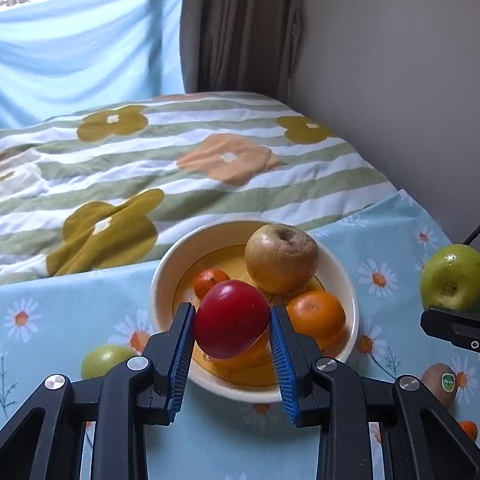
Is the width of the small red tomato located at (233, 315) above 20mm?
(A) Yes
(B) No
(A) Yes
Tell me: the small red tomato located at (233, 315) or the cream oval bowl located at (203, 241), which is nearer the camera?
(A) the small red tomato
(B) the cream oval bowl
(A) the small red tomato
camera to the flowered quilt located at (99, 190) distance pls
(A) 994mm
(B) 665mm
(C) 445mm
(B) 665mm
